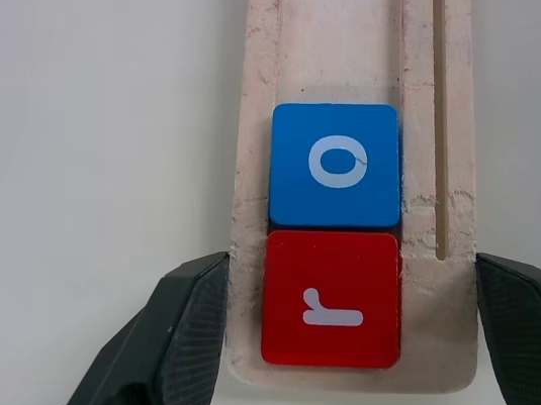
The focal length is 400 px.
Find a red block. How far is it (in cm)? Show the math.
Pixel: (331, 292)
Endpoints: (264, 297), (399, 301)
Apparent span = √((399 − 264)² + (301 − 297)²) = 135 px
Actual span ≈ 3.1 cm
Distance = focal length × actual span / apparent span = 400 × 3.1 / 135 = 9.2 cm
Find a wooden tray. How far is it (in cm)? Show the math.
Pixel: (398, 52)
Endpoints: (235, 194), (474, 194)
Apparent span = 474 − 235 = 239 px
Actual span ≈ 6.1 cm
Distance = focal length × actual span / apparent span = 400 × 6.1 / 239 = 10.2 cm
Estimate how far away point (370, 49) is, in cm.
11.0
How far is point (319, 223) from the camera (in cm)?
9.6
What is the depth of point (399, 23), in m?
0.11
